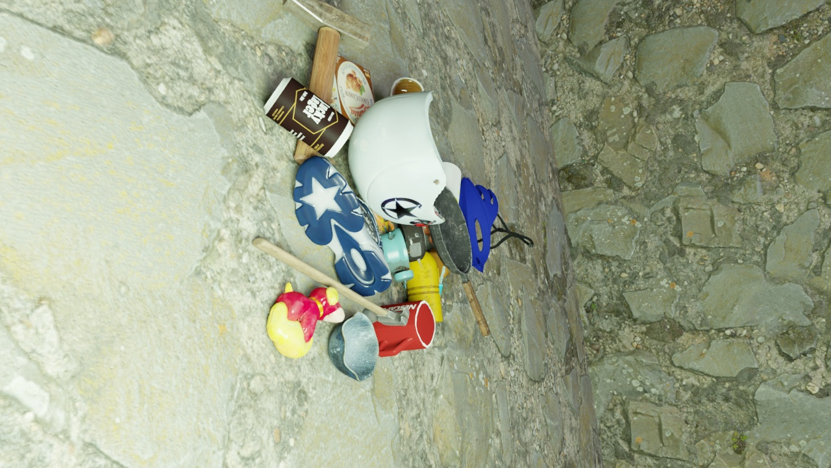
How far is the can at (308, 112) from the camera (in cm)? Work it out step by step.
Edges: (273, 92), (344, 144)
Physical span parallel to the image plane ~ 13.9 cm
Span in pixels = sqrt((344 - 273)**2 + (144 - 92)**2) = 88 px
Focal length ~ 600 px
Depth = focal length * physical span / span in pixels = 600 * 13.9 / 88 = 94.8 cm
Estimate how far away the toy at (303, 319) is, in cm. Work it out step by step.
Edges: (267, 319), (344, 319)
Physical span parallel to the image plane ~ 11.5 cm
Span in pixels = 344 - 267 = 77 px
Depth = focal length * physical span / span in pixels = 600 * 11.5 / 77 = 89.6 cm
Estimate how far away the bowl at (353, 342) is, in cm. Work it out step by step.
Edges: (357, 312), (358, 381)
Physical span parallel to the image plane ~ 11.3 cm
Span in pixels = sqrt((358 - 357)**2 + (381 - 312)**2) = 69 px
Depth = focal length * physical span / span in pixels = 600 * 11.3 / 69 = 98.3 cm
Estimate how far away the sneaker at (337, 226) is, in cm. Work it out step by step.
Edges: (298, 168), (387, 289)
Physical span parallel to the image plane ~ 25.9 cm
Span in pixels = sqrt((387 - 298)**2 + (289 - 168)**2) = 150 px
Depth = focal length * physical span / span in pixels = 600 * 25.9 / 150 = 103.6 cm
